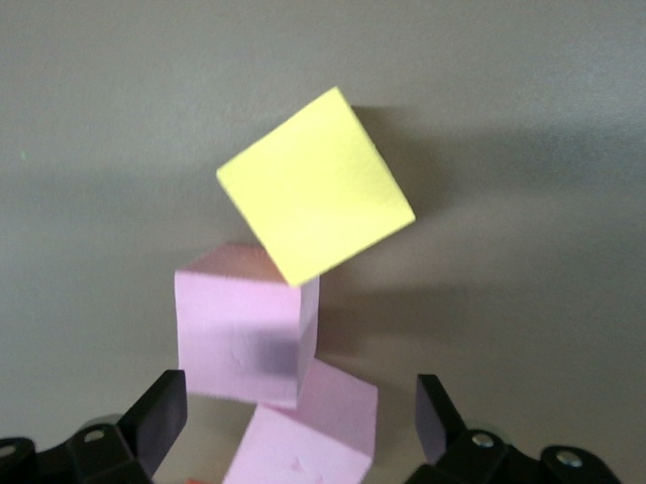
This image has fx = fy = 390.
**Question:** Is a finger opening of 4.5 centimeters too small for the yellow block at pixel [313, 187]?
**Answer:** Yes

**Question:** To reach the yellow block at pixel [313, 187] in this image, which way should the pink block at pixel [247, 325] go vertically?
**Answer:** Up

